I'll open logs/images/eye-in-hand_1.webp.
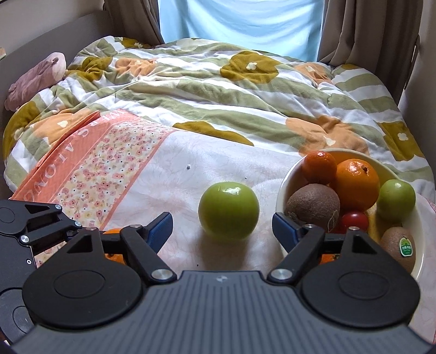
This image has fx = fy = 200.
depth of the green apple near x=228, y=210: 165mm
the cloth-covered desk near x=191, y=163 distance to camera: 258mm
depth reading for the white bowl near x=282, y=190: 186mm
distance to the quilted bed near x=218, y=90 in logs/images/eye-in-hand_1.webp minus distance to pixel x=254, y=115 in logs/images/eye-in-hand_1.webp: 109mm
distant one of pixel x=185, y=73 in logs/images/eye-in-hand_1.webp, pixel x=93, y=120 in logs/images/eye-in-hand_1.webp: Pixel x=185, y=73 in logs/images/eye-in-hand_1.webp
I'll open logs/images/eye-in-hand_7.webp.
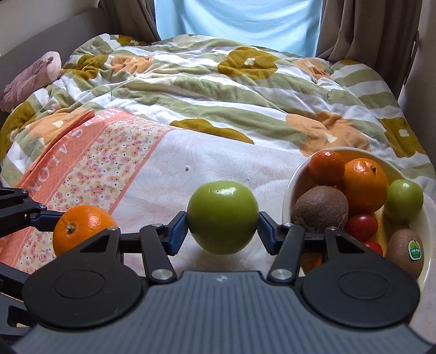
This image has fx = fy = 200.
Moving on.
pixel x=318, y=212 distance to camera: 147mm
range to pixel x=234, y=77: 746mm
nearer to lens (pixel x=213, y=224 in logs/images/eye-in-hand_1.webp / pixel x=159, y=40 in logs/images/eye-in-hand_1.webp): Pixel x=213, y=224 in logs/images/eye-in-hand_1.webp
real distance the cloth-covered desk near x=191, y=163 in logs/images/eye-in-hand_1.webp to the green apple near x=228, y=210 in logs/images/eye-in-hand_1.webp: 110mm
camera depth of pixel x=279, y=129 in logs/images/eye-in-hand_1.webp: 560mm
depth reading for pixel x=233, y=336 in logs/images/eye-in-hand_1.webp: 33mm
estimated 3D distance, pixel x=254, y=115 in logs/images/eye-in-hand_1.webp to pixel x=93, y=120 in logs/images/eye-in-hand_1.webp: 445mm
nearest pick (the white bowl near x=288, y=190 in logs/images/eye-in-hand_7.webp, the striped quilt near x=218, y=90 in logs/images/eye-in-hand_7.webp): The white bowl
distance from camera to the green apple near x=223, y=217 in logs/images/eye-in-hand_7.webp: 123mm
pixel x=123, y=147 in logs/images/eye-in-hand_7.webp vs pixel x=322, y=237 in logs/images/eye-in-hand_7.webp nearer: Pixel x=322, y=237 in logs/images/eye-in-hand_7.webp
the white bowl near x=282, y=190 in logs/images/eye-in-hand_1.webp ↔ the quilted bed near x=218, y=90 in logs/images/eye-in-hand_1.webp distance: 609mm
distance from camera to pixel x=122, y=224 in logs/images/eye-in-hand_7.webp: 189mm
